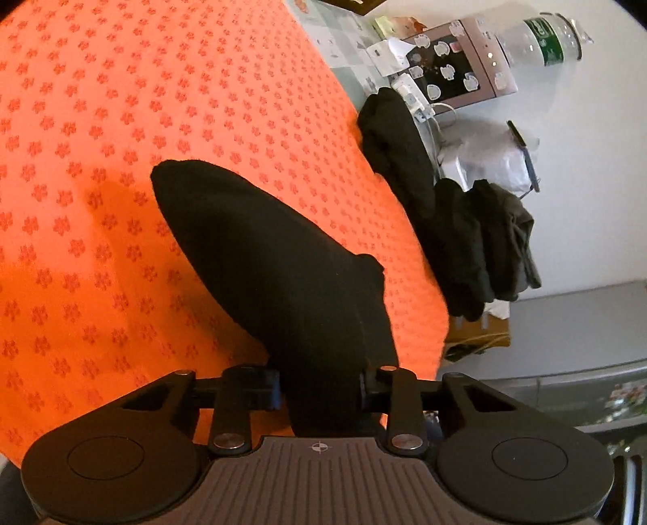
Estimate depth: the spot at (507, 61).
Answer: Measured from the camera, the spot at (507, 61) is 0.600 meters away.
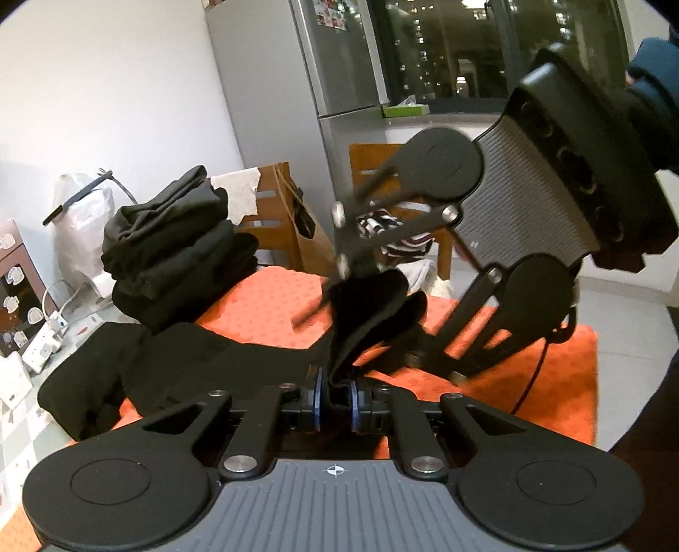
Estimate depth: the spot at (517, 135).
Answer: Measured from the camera, the spot at (517, 135) is 0.119 meters away.
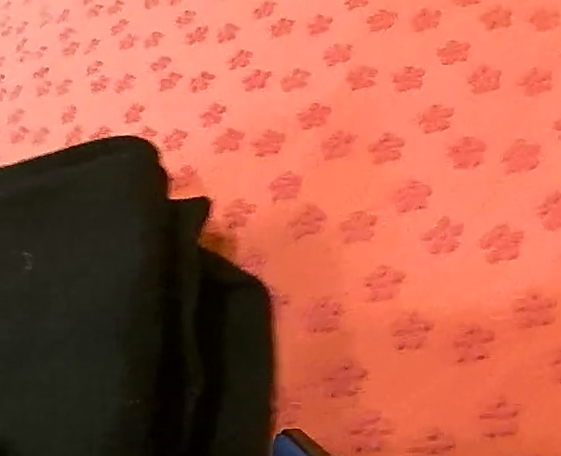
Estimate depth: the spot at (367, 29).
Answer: Measured from the camera, the spot at (367, 29) is 0.239 meters away.
